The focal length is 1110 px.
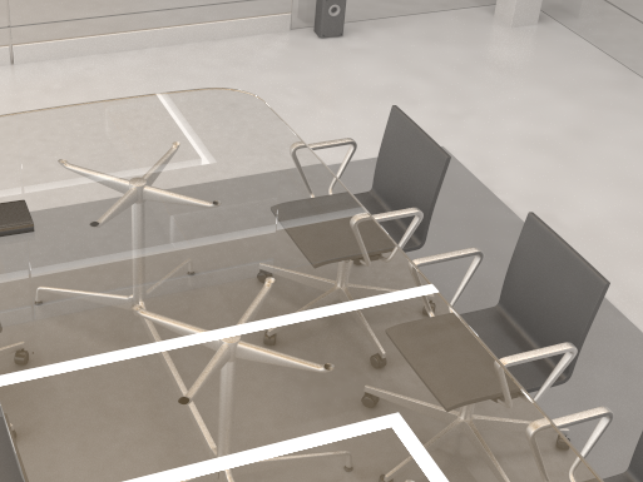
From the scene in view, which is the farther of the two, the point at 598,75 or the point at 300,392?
the point at 598,75

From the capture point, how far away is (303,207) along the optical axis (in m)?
3.80

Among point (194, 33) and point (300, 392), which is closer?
point (300, 392)

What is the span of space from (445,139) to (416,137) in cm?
167

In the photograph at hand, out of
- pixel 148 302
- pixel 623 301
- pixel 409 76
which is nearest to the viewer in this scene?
pixel 148 302

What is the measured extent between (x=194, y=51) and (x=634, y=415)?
3.47m

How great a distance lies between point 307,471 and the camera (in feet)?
9.10

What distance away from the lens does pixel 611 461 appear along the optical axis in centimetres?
394

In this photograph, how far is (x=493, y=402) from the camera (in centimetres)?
305

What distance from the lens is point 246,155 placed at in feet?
13.3

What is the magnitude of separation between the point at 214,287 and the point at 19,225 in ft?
2.25

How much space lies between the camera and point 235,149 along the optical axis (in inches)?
161

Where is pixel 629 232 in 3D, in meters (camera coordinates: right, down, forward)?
(1.41, -0.04, 5.21)

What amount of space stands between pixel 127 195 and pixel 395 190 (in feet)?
3.61

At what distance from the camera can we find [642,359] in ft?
14.5

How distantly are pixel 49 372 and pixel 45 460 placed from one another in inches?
13.1

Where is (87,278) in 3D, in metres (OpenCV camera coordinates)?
(-0.72, 0.12, 3.36)

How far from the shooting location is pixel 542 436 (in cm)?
296

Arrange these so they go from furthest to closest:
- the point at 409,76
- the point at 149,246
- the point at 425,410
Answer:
the point at 409,76 > the point at 149,246 > the point at 425,410

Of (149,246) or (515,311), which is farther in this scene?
(515,311)

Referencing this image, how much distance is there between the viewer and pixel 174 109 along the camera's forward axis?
4319 millimetres

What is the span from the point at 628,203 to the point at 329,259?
7.78 ft

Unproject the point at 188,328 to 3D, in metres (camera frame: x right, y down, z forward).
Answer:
(-0.39, 0.25, 3.20)
